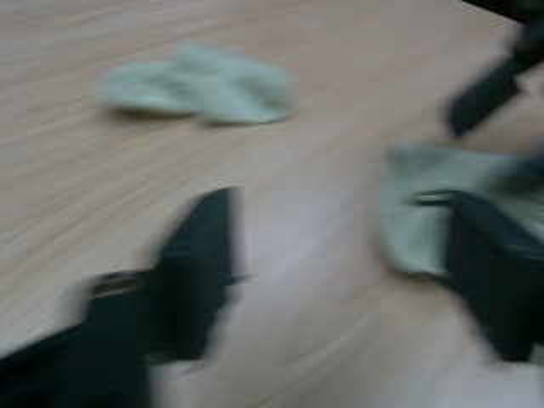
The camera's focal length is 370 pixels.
which farther the surface at [198, 56] vs the surface at [82, 199]: surface at [198, 56]
spatial distance the surface at [255, 131] to the surface at [50, 153] (m): 0.121
depth order the surface at [215, 257] vs the surface at [300, 131] - farther: surface at [300, 131]
the surface at [50, 153] or the surface at [218, 362] farther away: surface at [50, 153]
the surface at [255, 131] distance from viewpoint (m): 0.250
Euclidean the surface at [300, 131]–the surface at [82, 199] (m): 0.137
